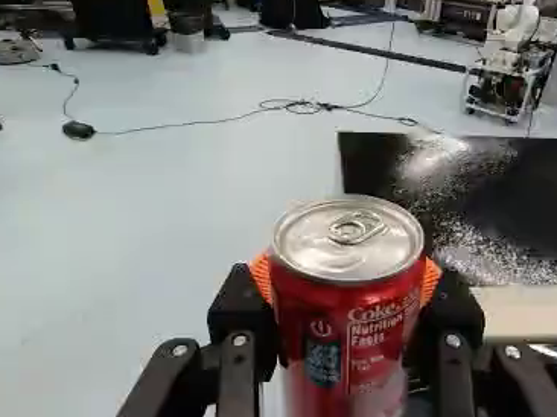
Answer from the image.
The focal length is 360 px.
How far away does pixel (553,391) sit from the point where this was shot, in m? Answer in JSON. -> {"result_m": 0.10}
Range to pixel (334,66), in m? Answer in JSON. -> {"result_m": 3.85}
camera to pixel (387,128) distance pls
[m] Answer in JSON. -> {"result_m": 2.52}
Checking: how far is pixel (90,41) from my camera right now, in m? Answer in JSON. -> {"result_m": 4.44}
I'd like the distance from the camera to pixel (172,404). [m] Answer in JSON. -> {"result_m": 0.12}
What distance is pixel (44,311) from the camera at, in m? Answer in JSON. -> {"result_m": 1.33}
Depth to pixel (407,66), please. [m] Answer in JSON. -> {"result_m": 3.91}
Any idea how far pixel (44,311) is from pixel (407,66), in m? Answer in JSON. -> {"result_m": 3.90}
